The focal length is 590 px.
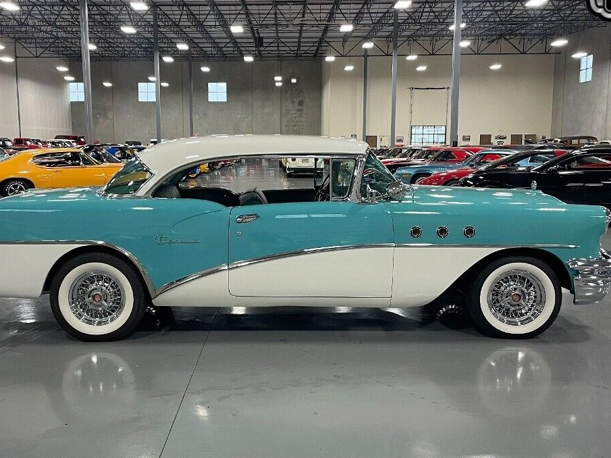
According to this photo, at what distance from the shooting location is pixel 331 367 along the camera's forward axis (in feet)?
13.7

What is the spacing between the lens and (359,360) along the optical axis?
4329 mm

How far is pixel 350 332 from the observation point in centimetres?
497

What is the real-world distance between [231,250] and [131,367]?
3.62 ft

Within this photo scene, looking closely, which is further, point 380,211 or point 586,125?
point 586,125

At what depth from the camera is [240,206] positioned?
468cm

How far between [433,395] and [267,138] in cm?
238

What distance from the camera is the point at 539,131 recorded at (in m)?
41.8

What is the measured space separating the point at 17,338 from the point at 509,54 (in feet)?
138

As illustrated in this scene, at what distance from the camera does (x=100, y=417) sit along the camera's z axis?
3.34 m

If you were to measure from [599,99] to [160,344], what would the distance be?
36.3 m

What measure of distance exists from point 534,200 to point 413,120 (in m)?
37.4

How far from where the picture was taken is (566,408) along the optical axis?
3.63 m

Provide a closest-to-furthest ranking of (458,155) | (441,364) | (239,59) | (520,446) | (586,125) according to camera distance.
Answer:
(520,446), (441,364), (458,155), (586,125), (239,59)

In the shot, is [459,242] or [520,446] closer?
[520,446]

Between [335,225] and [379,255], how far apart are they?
40 centimetres

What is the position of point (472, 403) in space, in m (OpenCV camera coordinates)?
(1.00, 1.05, 3.64)

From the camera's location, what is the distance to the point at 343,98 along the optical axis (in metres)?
41.6

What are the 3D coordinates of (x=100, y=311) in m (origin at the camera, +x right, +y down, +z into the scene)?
(-1.64, 0.66, 4.64)

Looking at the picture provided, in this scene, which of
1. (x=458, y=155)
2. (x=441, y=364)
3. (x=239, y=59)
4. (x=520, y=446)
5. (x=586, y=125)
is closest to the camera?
(x=520, y=446)

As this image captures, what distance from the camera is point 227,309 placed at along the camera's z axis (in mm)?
5634

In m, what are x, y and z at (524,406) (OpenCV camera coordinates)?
(1.31, 1.06, 3.64)
